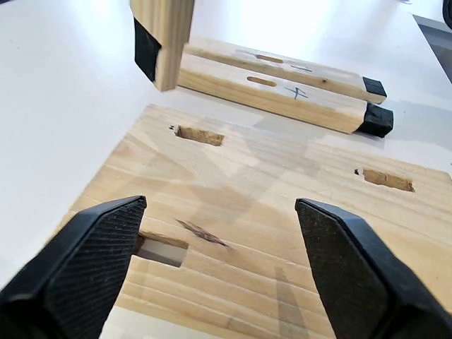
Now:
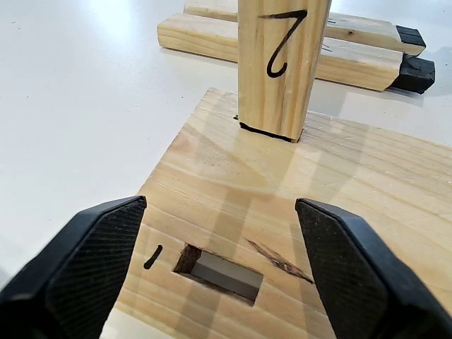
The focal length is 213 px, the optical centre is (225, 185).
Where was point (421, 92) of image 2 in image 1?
[382, 136]
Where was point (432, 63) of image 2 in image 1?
[391, 112]
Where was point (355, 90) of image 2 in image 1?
[327, 131]
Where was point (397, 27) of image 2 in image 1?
[363, 78]
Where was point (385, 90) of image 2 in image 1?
[353, 133]
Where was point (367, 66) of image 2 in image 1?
[337, 112]
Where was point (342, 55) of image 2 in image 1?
[316, 101]
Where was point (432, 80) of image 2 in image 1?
[391, 127]
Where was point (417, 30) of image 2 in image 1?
[380, 82]
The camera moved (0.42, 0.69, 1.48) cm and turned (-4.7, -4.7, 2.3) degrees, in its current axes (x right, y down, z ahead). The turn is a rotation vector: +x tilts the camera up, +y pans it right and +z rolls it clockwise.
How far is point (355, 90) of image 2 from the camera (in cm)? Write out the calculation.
Same point in image 1: (327, 131)
Lens distortion: small
Corrected for the turn = (327, 131) rotated by (4.7, 4.7, -2.3) degrees = (350, 104)
Parallax in y = 104 - 90 = 14 px
Pixels from centre = 104 - 185 = -81 px
Depth = (focal length * move down - pixels from centre * move ahead) / parallax = (213 * 0.69 - (-81) * 1.48) / 14 = (146.97 - (-119.88)) / 14 = 266.85 / 14 = 19.1 cm
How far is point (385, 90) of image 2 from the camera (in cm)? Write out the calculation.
Same point in image 1: (353, 133)
Lens distortion: small
Corrected for the turn = (353, 133) rotated by (4.7, 4.7, -2.3) degrees = (379, 105)
Parallax in y = 105 - 90 = 15 px
Pixels from centre = 105 - 185 = -80 px
Depth = (focal length * move down - pixels from centre * move ahead) / parallax = (213 * 0.69 - (-80) * 1.48) / 15 = (146.97 - (-118.4)) / 15 = 265.37 / 15 = 17.7 cm
